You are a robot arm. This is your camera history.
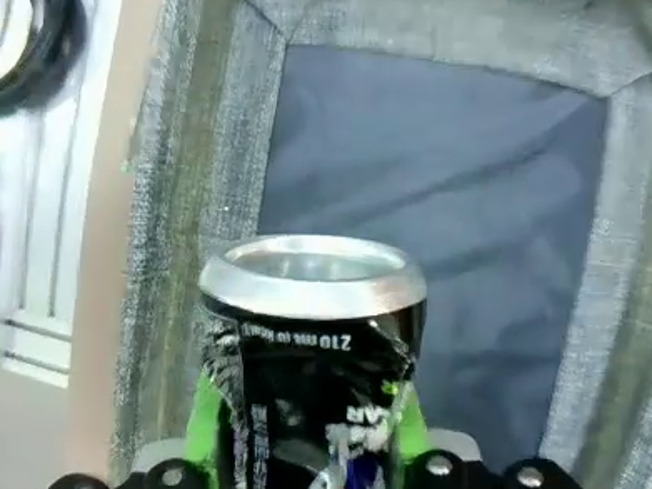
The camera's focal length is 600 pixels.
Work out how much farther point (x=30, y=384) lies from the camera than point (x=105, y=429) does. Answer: About 220 millimetres.
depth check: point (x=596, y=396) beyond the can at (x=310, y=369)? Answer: Yes.
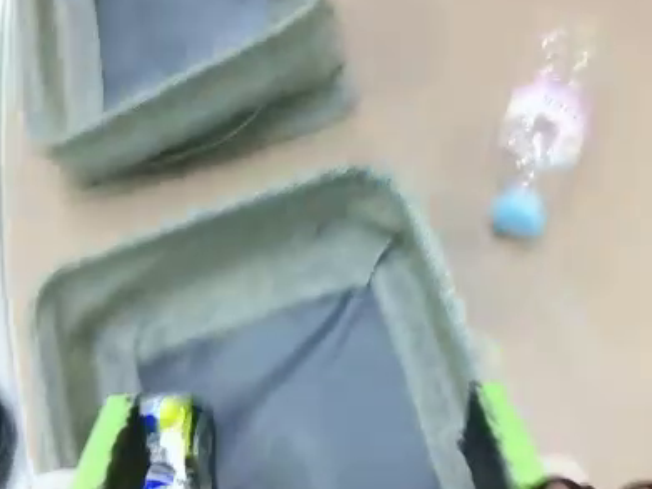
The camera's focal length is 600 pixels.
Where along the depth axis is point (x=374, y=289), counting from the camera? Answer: About 369 millimetres.
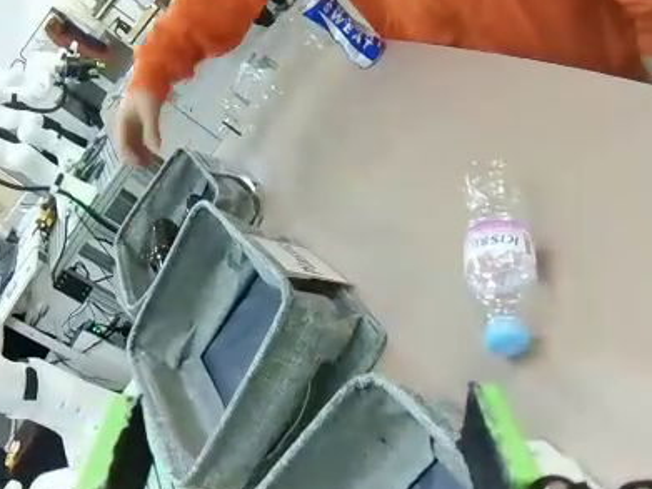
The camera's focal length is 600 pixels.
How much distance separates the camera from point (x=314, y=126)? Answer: About 865 millimetres.
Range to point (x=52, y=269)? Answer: About 2433 millimetres.
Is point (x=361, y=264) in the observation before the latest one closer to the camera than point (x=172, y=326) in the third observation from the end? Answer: No.
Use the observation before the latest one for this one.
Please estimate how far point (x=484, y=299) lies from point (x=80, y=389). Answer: About 253 millimetres.
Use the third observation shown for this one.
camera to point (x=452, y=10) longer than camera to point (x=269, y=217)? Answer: No.
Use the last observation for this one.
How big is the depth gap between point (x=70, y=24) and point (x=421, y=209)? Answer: About 4428 millimetres.
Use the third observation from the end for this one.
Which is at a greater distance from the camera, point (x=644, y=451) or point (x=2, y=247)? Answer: Point (x=2, y=247).
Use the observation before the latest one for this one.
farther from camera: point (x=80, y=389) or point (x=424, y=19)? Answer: Point (x=424, y=19).
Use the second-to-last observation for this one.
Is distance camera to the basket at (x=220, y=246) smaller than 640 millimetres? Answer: Yes.
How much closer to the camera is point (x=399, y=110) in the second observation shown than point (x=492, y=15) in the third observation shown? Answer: 258 millimetres.
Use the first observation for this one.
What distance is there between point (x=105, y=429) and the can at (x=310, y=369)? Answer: About 249 millimetres.
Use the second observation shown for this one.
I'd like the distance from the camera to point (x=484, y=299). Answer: About 370 millimetres.
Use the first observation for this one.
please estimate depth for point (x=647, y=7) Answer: About 222 millimetres.
